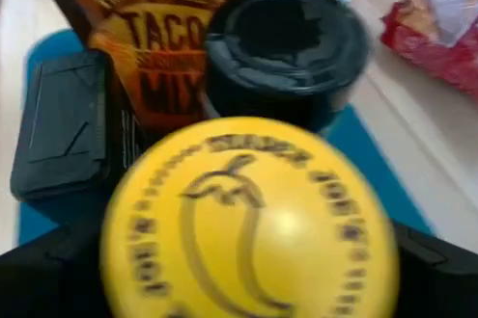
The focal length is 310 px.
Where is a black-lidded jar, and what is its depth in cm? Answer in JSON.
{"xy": [288, 47], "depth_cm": 8.0}
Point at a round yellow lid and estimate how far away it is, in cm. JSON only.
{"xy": [247, 232], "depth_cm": 5.3}
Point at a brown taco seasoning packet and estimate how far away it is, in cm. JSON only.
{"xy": [137, 13], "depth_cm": 11.2}
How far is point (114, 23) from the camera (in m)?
0.116
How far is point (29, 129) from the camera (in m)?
0.103
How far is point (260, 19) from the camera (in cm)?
8.4
